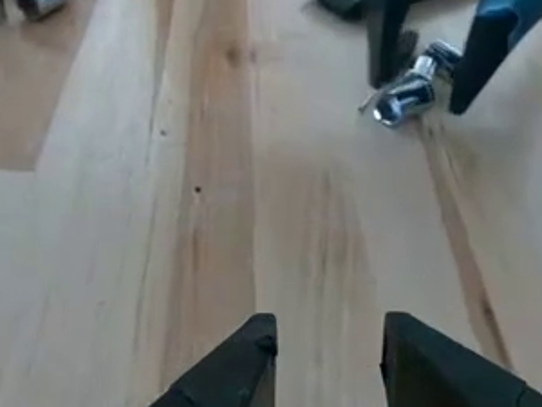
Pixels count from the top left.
> What's the z-distance of the spot at pixel column 327, row 281 from the camera? No need to be exact.
8 inches
> Estimate the real-world distance between the spot at pixel column 125, row 20 and the spot at pixel column 481, row 324. No need to be exact.
10 inches
> Estimate depth: the spot at pixel column 163, row 6. No need to be exact.
14 inches
